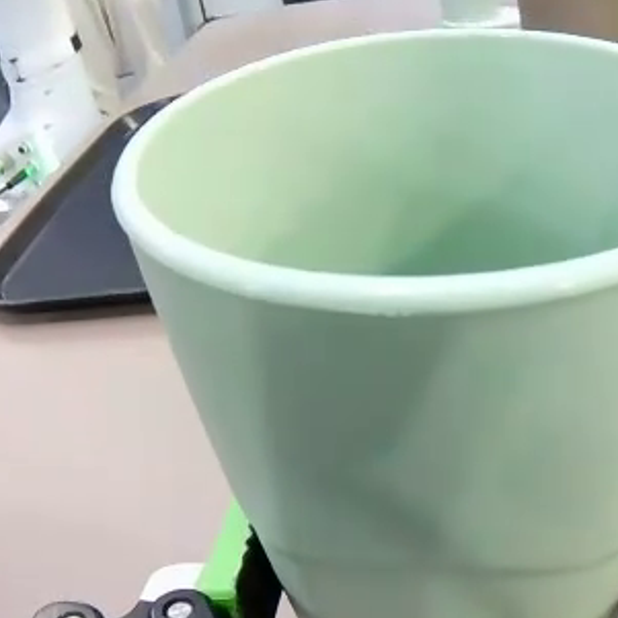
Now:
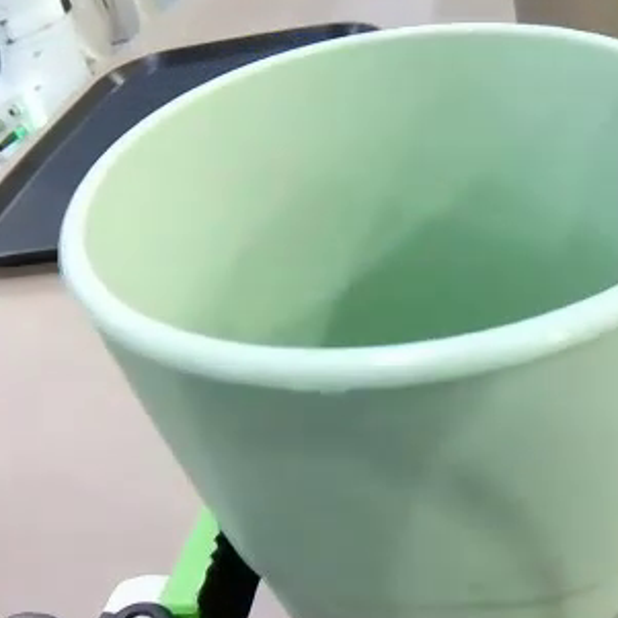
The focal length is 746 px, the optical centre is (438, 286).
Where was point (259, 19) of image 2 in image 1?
hidden
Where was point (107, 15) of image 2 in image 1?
[114, 48]
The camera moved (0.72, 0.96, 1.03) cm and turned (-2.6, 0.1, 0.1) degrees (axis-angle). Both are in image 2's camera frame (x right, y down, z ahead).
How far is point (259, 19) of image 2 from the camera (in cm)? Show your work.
Same point in image 1: hidden, so can't triangulate
Estimated depth ~ 73.9 cm
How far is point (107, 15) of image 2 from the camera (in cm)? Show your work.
Same point in image 1: (114, 48)
Lens distortion: too large to triangulate
Estimated depth ~ 218.9 cm
